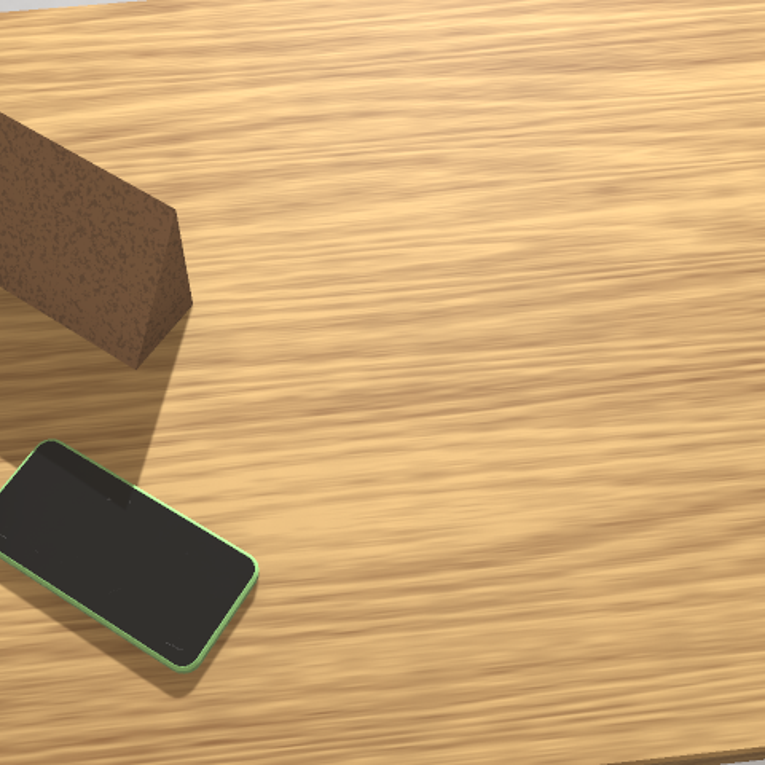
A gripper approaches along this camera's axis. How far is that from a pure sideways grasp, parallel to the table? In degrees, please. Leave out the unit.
60
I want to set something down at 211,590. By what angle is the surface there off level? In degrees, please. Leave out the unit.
0
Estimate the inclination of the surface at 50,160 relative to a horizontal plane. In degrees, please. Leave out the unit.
59
